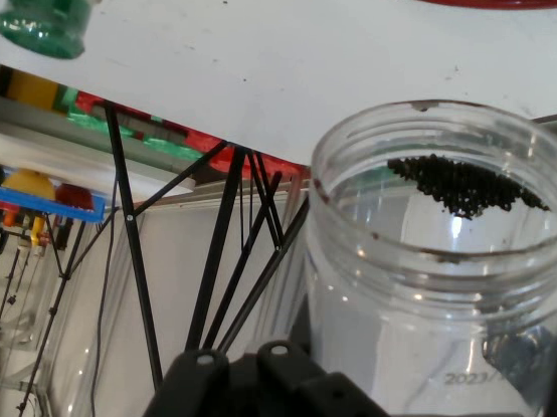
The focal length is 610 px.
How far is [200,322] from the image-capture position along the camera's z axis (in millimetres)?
942

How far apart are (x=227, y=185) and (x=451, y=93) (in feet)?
1.766

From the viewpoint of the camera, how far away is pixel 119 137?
36.44 inches

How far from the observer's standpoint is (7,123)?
1199 mm

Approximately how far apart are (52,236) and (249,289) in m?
2.477

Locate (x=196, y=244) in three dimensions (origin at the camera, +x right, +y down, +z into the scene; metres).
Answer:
(-0.265, 0.118, 1.972)

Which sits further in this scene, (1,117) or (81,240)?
(81,240)

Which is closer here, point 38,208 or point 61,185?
point 61,185

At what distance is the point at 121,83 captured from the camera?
0.668m

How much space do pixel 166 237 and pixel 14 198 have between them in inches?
22.07

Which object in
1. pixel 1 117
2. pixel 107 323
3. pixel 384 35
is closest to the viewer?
pixel 384 35

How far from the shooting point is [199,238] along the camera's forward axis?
1.964m

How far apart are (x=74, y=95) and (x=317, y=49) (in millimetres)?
769

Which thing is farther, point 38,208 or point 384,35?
point 38,208

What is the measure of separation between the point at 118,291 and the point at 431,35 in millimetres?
2685

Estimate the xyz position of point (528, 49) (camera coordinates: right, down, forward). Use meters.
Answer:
(0.153, -0.098, 0.373)

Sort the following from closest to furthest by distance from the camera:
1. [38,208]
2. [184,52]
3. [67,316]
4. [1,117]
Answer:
[184,52]
[1,117]
[38,208]
[67,316]

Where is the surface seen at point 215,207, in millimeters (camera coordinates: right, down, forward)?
(-188, -3, 1824)

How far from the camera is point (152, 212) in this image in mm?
2587

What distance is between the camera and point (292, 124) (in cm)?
65.1

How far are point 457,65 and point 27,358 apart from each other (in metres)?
4.129

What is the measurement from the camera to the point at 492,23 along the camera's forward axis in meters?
0.353

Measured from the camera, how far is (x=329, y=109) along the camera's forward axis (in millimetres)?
572
